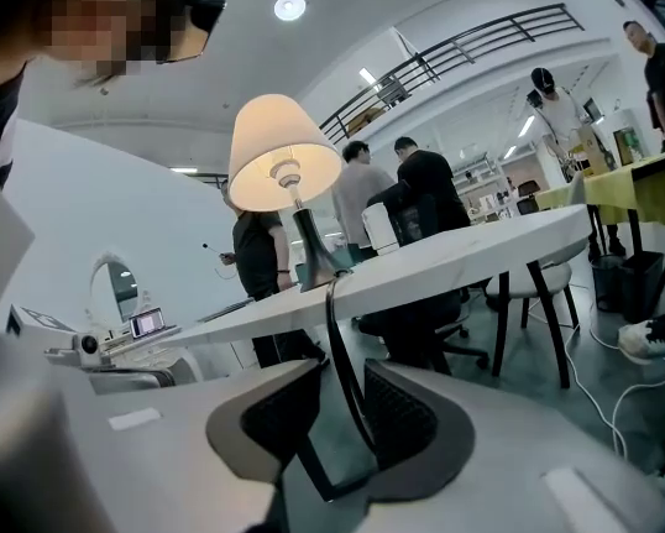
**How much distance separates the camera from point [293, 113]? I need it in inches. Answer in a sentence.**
From where the picture was taken, point [293, 113] is about 10.2 in away.

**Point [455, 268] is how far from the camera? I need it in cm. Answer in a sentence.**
The camera is separated from point [455, 268] by 8.4 cm.

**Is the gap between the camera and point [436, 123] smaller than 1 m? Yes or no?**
No

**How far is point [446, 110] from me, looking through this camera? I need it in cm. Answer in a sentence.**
Point [446, 110] is at a depth of 201.7 cm.

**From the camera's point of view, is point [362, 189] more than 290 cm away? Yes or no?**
No

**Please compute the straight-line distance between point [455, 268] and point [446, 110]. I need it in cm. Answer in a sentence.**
From point [455, 268] to point [446, 110] it is 339.4 cm.

